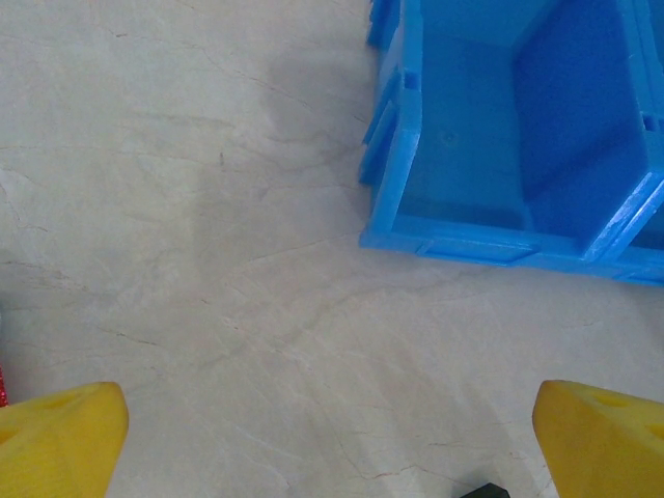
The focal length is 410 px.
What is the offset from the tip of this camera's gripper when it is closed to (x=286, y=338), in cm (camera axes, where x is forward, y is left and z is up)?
(18.1, 2.7, -2.4)

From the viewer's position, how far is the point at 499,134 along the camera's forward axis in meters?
0.350

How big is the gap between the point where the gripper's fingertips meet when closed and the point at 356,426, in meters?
0.190

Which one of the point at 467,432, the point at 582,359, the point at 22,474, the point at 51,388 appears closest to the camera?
the point at 22,474

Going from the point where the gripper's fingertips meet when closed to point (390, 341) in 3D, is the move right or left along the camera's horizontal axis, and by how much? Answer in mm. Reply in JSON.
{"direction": "right", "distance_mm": 44}

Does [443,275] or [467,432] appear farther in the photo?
[443,275]

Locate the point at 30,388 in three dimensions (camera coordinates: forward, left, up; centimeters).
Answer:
(24.2, 17.7, -8.3)

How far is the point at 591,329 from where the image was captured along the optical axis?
0.311m

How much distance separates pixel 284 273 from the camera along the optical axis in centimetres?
28.7

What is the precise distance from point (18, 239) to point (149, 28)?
194mm

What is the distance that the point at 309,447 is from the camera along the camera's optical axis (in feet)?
0.840

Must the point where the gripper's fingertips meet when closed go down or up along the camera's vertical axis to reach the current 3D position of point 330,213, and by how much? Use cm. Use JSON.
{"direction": "up", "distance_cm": 6.3}

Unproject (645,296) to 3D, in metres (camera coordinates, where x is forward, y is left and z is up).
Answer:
(0.327, -0.259, -0.037)

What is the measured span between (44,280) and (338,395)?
0.205 m

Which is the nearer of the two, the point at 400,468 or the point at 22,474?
the point at 22,474

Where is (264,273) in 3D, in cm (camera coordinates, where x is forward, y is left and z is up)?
(28.5, 4.3, -1.6)

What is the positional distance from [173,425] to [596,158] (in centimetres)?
31.7

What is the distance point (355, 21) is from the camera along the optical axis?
14.37 inches

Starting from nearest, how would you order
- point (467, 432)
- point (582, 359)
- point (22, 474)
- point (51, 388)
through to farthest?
point (22, 474) < point (51, 388) < point (467, 432) < point (582, 359)

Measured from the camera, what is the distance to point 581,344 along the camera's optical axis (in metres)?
0.305

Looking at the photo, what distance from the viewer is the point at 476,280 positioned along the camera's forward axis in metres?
0.308

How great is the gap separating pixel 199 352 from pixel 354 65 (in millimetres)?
264

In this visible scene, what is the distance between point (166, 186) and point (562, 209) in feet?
0.930

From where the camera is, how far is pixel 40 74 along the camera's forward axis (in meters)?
0.303

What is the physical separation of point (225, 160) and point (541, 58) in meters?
0.272

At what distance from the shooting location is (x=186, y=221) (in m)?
0.287

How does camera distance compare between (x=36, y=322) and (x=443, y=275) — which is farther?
(x=443, y=275)
